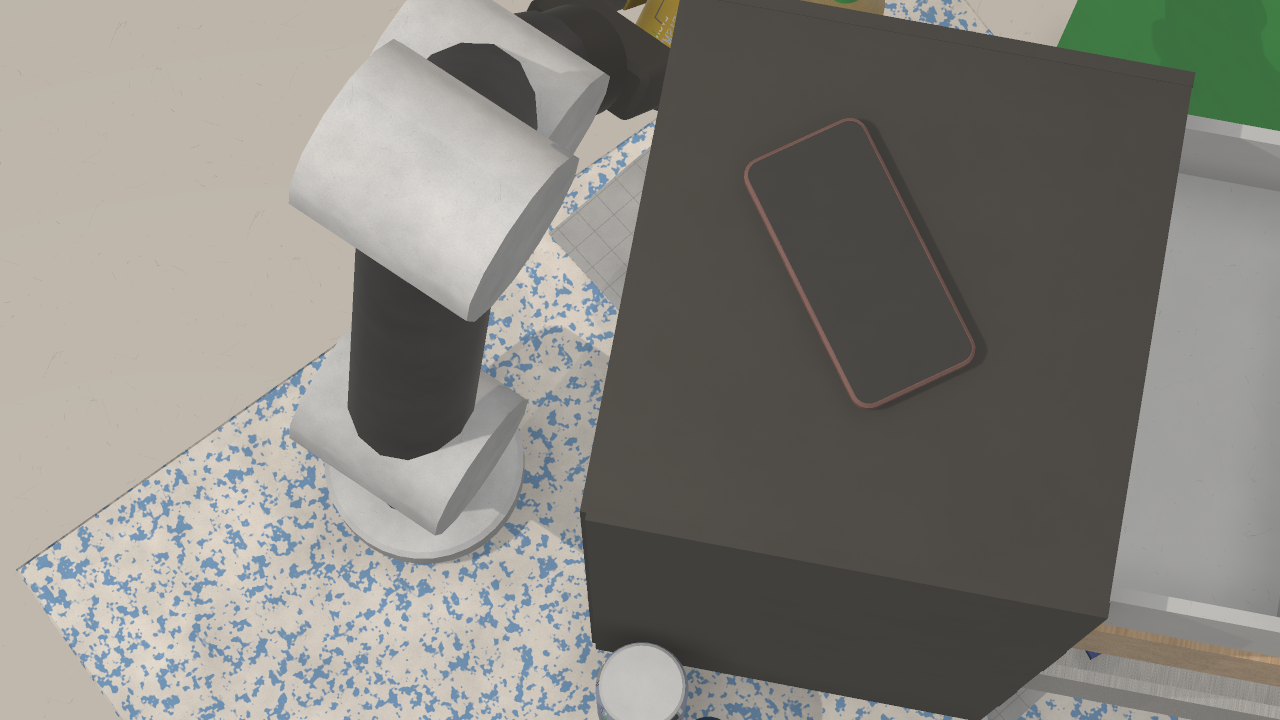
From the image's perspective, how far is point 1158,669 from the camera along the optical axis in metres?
2.130

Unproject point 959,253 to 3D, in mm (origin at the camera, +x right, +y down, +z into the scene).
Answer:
(171, -57, 1689)

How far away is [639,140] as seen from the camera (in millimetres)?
2341

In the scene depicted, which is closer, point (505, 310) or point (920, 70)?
point (920, 70)

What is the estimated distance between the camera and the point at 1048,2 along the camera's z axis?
326.5cm

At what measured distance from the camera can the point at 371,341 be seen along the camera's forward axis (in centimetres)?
188.0

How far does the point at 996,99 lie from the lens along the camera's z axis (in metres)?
1.706

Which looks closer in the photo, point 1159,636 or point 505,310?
point 1159,636

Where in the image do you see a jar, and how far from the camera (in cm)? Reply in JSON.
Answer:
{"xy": [641, 684], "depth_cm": 210.8}

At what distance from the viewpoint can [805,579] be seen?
172.0 cm

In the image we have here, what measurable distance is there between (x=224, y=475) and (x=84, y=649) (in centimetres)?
16.0

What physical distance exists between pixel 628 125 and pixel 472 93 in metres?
1.532

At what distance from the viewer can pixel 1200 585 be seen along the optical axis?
177.4 centimetres

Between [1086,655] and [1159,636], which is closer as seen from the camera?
[1159,636]

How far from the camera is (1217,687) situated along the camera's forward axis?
2.128 meters

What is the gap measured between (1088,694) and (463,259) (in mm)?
640

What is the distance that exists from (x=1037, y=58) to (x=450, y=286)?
13.45 inches

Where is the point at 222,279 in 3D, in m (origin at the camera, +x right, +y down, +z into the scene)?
(-0.424, -0.082, 3.202)
